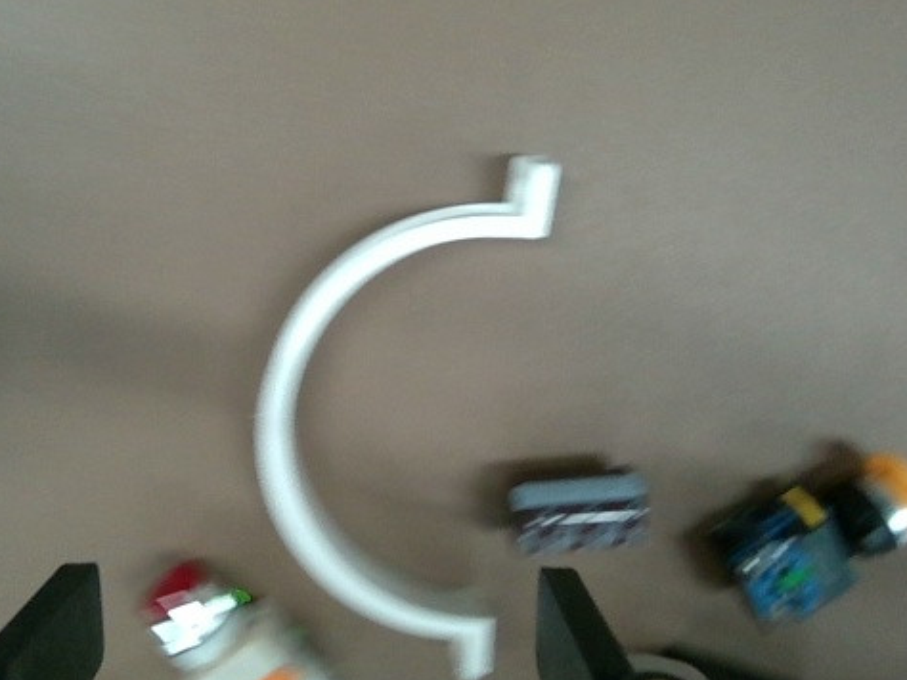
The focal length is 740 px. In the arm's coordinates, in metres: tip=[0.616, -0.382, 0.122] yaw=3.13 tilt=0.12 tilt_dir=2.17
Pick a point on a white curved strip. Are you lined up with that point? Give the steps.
White curved strip: pixel (278, 433)
Going straight down, the gripper lands at: (316, 432)
Gap right in the image ≈ -0.013 m
Gap up in the image ≈ 0.008 m
Image right, in the arm's axes = (cos(yaw), sin(yaw)) = (cos(3.13), sin(3.13)) = (-1.000, 0.012)
Image up, in the arm's axes = (-sin(yaw), cos(yaw)) = (-0.012, -1.000)
Move = gap right · image right + gap up · image up = -0.013 · (-1.000, 0.012) + 0.008 · (-0.012, -1.000) = (0.013, -0.008) m
Goal = tip + move = (0.616, -0.382) + (0.013, -0.008) = (0.629, -0.390) m
Distance to move = √(0.013² + (-0.008)²) = 0.015 m
Lined up (within 0.02 m)? 0.015 < 0.02, so yes
